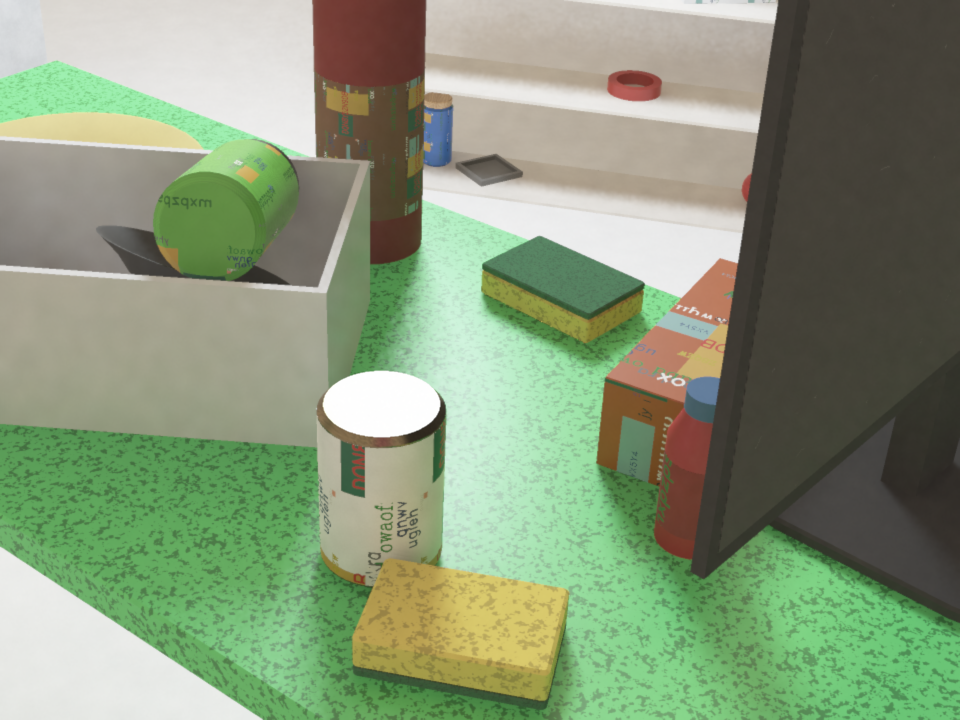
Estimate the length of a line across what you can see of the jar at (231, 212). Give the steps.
Actual size: about 7.0 cm
Edge pixels: (188, 170), (267, 248)
Apparent size = sqrt((267 - 188)^2 + (248 - 170)^2) = 111 px
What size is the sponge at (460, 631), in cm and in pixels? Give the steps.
Actual size: about 11.0 cm
Edge pixels: (362, 613), (560, 650)
Apparent size = sqrt((560 - 362)^2 + (650 - 613)^2) = 201 px
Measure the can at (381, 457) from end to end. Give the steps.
Actual size: about 11.3 cm
Edge pixels: (381, 372), (381, 566)
Apparent size = 566 - 372 = 194 px
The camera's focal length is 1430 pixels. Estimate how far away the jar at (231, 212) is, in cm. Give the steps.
Depth = focal length * actual size / apparent size = 1430 * 7.0 / 111 = 90.2 cm
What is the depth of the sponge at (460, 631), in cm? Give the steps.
Depth = focal length * actual size / apparent size = 1430 * 11.0 / 201 = 78.3 cm
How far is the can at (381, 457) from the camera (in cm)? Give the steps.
Depth = focal length * actual size / apparent size = 1430 * 11.3 / 194 = 83.3 cm
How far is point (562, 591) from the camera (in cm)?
80.8
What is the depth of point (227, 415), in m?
0.954
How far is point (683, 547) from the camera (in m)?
0.876
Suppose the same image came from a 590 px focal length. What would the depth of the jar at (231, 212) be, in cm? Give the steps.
Depth = focal length * actual size / apparent size = 590 * 7.0 / 111 = 37.2 cm
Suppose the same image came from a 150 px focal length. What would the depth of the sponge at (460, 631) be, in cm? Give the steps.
Depth = focal length * actual size / apparent size = 150 * 11.0 / 201 = 8.2 cm
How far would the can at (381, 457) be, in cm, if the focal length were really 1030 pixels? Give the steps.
Depth = focal length * actual size / apparent size = 1030 * 11.3 / 194 = 60.0 cm
